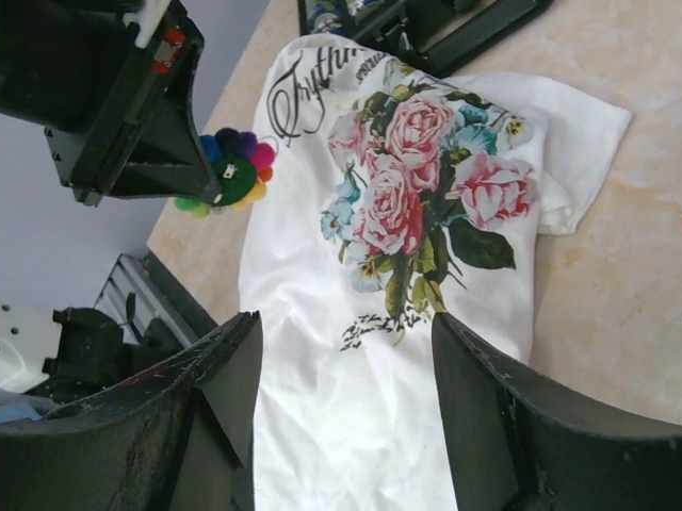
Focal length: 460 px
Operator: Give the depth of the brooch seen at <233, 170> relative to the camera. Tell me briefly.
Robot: Depth: 307 millimeters.
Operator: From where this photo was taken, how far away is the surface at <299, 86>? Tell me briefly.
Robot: Close to 416 millimeters.
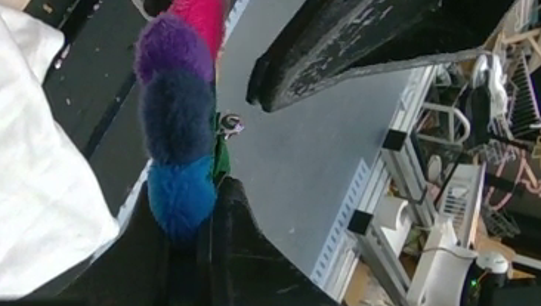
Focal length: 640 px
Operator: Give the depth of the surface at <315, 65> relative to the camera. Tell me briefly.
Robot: Depth: 138 millimeters.
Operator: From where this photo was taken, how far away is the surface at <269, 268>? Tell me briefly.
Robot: Close to 97 millimeters.
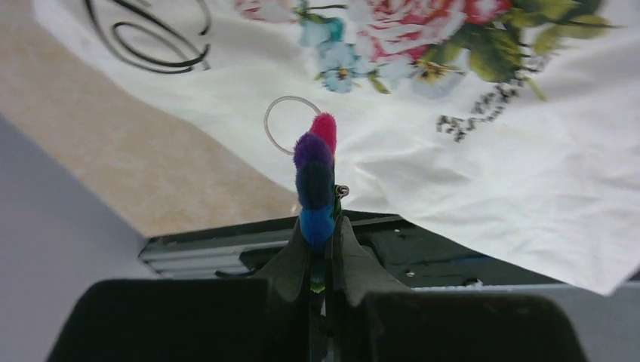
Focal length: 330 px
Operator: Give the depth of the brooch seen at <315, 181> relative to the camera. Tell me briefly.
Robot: Depth: 112 millimeters.
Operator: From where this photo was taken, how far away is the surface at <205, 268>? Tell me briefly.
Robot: Close to 525 millimeters.
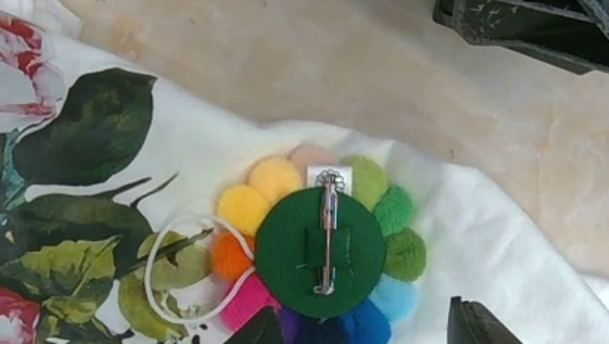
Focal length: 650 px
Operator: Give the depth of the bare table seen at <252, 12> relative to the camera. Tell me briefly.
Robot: Depth: 243 millimeters.
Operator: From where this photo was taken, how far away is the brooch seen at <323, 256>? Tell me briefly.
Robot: Close to 208 millimeters.
